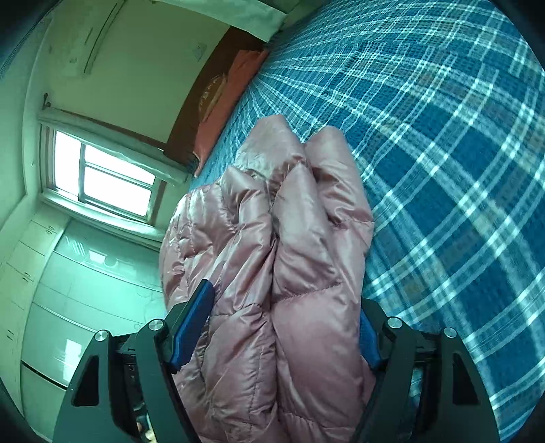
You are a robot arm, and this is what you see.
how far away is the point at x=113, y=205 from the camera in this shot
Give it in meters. 2.237 m.
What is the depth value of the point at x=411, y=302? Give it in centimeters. 9.0 cm.
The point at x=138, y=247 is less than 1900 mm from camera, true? Nope.
